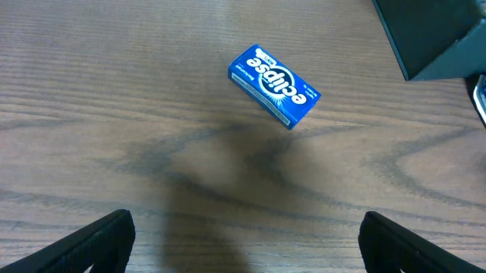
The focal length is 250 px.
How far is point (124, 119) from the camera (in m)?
0.213
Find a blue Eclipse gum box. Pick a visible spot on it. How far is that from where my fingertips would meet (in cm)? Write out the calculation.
Where the fingertips would meet: pixel (242, 224), depth ≈ 9.5 cm
Blue Eclipse gum box: pixel (270, 83), depth ≈ 20.9 cm
Forward = object depth - fingertip depth = 20.9 - 9.5 = 11.4 cm
Right of the fingertips ≈ 2.3 cm
Down from the fingertips ≈ -7.9 cm
Straight-line distance = √(forward² + right² + down²) = √(11.4² + 2.3² + (-7.9)²) = 14.1 cm
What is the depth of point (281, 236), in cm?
18.8
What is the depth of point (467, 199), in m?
0.210
